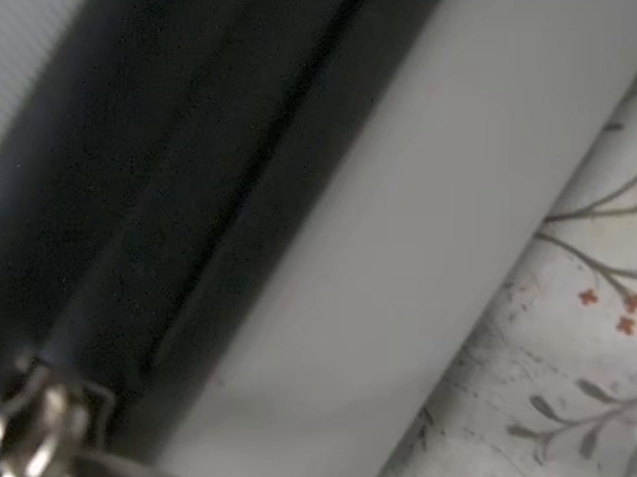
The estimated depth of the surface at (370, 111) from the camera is 87 millimeters.
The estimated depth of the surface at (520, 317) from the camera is 159 millimeters.
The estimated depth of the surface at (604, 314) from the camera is 147 millimeters.
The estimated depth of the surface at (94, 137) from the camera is 66 millimeters.
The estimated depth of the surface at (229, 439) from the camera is 94 millimeters.
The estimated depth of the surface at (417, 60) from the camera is 91 millimeters.
